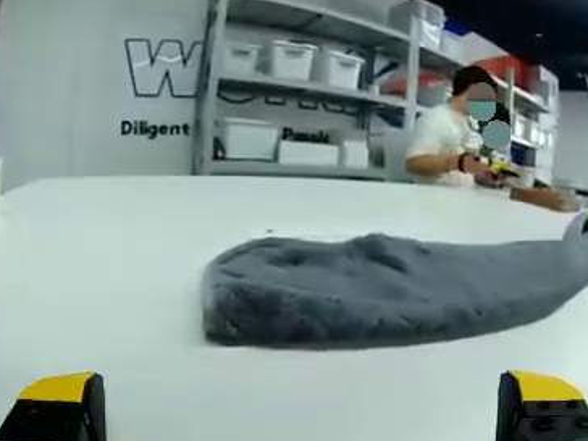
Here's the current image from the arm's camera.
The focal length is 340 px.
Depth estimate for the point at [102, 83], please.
about 6.9 ft
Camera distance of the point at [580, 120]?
about 13.8 ft
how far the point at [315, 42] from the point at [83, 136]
about 6.7 ft
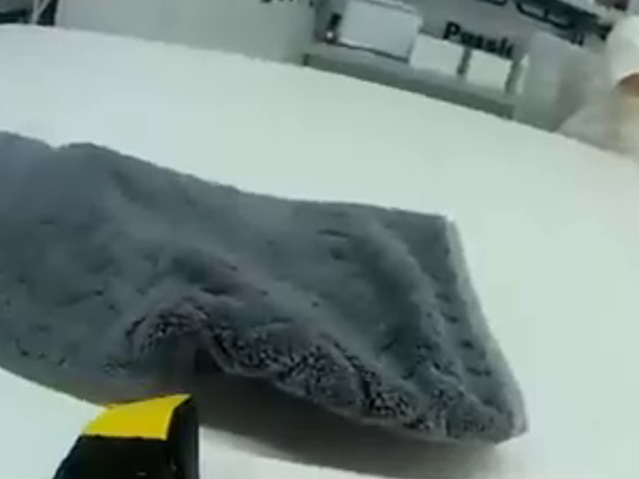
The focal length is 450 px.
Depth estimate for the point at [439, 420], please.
about 0.4 ft
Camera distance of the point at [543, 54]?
about 3.9 ft
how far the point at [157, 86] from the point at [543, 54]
about 3.9 ft
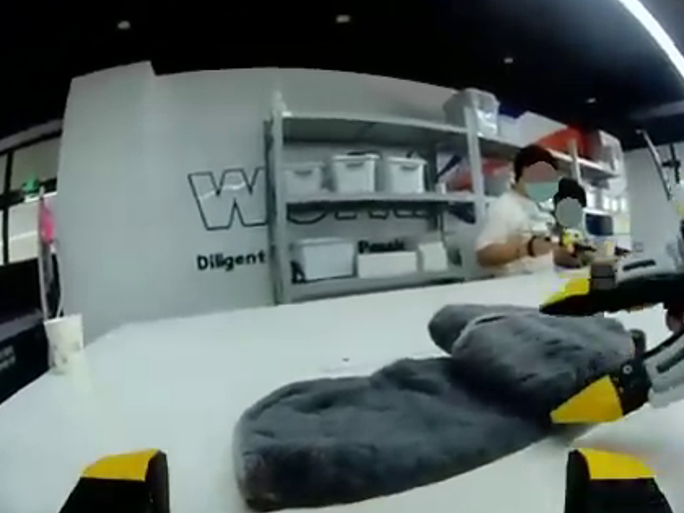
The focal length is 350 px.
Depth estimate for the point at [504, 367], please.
about 0.7 ft
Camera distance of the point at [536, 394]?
about 0.6 ft
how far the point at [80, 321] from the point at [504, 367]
about 1.9 ft
